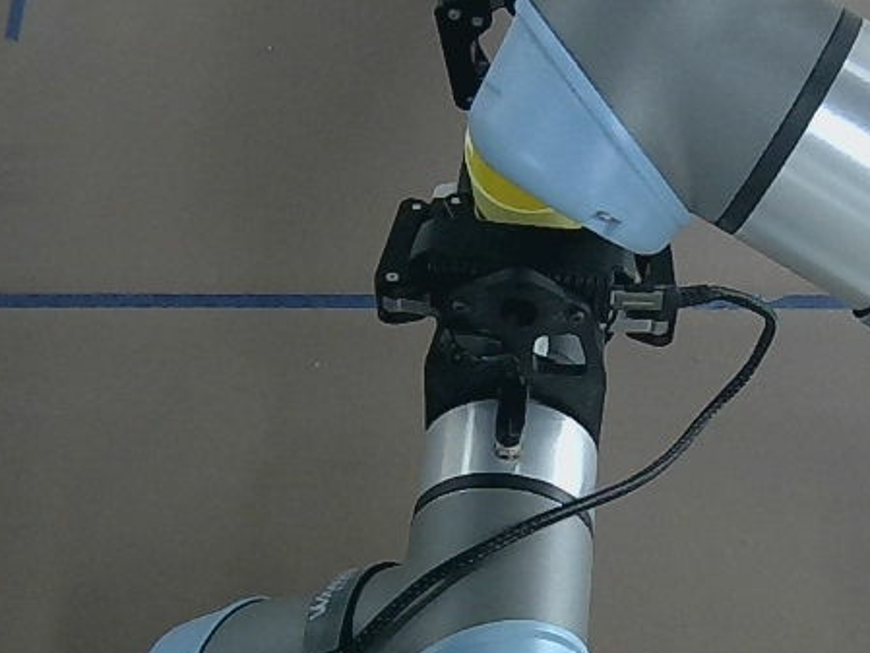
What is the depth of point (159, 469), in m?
0.854
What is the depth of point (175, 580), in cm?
82.9
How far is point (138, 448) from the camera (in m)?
0.858
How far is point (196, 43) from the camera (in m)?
0.972
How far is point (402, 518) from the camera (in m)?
0.847
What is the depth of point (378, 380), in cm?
87.8
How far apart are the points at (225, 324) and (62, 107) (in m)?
0.211
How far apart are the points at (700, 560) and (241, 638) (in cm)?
35.2
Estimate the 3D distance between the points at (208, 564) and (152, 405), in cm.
11.6
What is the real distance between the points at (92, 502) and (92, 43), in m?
0.347
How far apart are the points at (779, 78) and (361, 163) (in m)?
0.601
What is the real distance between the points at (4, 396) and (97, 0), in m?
0.310
